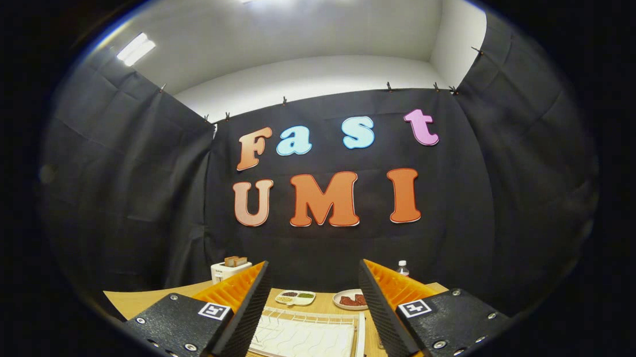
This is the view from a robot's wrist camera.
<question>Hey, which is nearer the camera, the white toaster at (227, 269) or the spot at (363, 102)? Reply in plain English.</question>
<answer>I'd say the white toaster at (227, 269).</answer>
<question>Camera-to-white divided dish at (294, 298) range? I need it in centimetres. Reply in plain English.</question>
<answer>That's 61.0 centimetres.</answer>
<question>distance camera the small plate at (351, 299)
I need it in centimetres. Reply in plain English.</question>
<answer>About 57.4 centimetres from the camera.</answer>
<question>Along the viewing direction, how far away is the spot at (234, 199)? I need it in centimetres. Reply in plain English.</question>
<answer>I'd say 103.9 centimetres.</answer>
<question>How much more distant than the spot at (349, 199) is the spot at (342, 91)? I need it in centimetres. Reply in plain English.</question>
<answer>Estimated 40.9 centimetres.</answer>
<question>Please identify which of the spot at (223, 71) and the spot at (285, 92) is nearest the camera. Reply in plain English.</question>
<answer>The spot at (285, 92) is nearer the lens.</answer>
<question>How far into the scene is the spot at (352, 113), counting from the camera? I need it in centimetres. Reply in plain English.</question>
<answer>109.1 centimetres from the camera.</answer>
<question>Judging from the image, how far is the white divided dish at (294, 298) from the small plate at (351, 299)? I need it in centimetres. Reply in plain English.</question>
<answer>approx 22.7 centimetres</answer>
